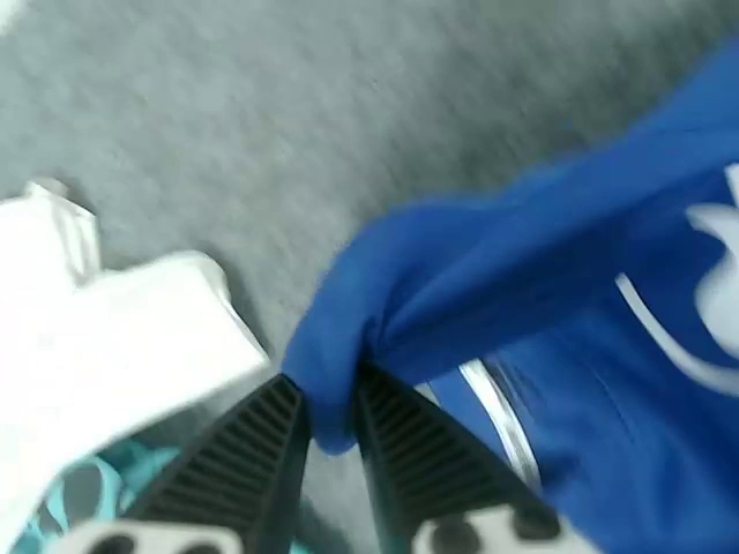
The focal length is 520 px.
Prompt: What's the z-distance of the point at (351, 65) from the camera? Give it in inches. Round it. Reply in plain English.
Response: The depth of the point at (351, 65) is 9 inches.

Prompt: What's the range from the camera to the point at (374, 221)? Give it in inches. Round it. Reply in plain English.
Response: Measured from the camera, the point at (374, 221) is 9 inches away.

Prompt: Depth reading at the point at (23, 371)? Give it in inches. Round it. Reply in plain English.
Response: From the lens, the point at (23, 371) is about 9 inches away.

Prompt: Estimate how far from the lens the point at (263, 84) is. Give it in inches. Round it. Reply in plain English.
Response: From where the picture was taken, the point at (263, 84) is about 10 inches away.

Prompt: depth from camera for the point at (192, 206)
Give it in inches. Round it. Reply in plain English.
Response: The image puts the point at (192, 206) at a depth of 10 inches.

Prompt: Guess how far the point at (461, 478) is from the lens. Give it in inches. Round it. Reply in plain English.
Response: The point at (461, 478) sits 3 inches from the camera.

